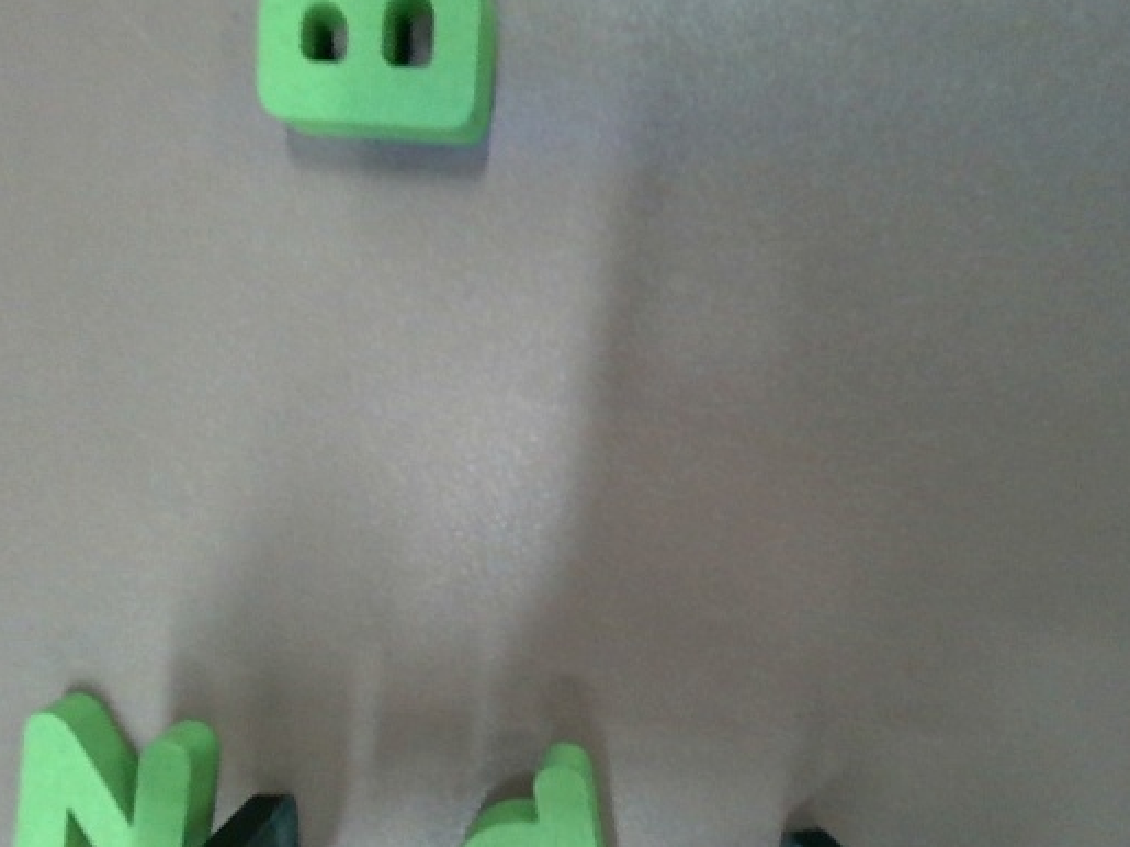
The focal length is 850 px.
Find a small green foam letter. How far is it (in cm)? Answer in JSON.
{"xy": [141, 808], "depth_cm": 13.7}
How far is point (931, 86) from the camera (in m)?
0.114
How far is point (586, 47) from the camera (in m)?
0.119
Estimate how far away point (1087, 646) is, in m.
0.124
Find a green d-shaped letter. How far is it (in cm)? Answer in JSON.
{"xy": [551, 830], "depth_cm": 13.0}
